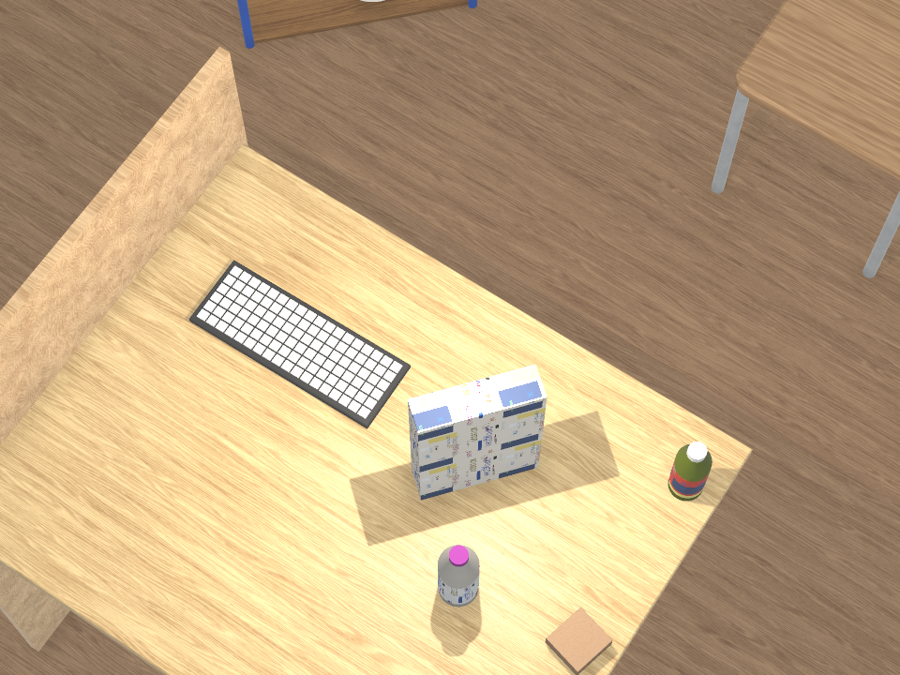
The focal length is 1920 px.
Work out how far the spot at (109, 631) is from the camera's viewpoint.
Roughly 3.01 m
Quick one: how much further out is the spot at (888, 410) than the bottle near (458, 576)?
Roughly 1.15 m
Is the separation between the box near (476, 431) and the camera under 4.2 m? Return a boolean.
True
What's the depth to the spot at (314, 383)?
Roughly 3.16 m
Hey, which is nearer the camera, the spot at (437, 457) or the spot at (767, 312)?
The spot at (437, 457)
